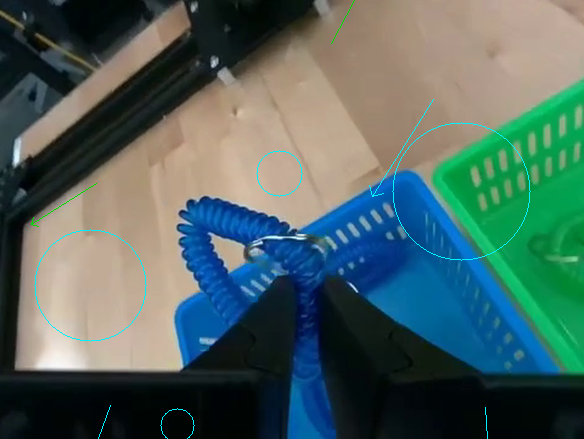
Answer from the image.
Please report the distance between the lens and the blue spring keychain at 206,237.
12.3 centimetres
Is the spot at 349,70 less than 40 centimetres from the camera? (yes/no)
Yes
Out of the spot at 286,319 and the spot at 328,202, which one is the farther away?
The spot at 328,202
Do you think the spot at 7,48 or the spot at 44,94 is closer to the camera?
The spot at 7,48
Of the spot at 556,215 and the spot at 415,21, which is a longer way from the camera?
The spot at 415,21
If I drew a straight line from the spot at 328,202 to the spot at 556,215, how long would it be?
12.9 centimetres
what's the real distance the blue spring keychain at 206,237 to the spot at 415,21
26.4 centimetres
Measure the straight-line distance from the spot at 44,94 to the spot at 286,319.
307.3 centimetres
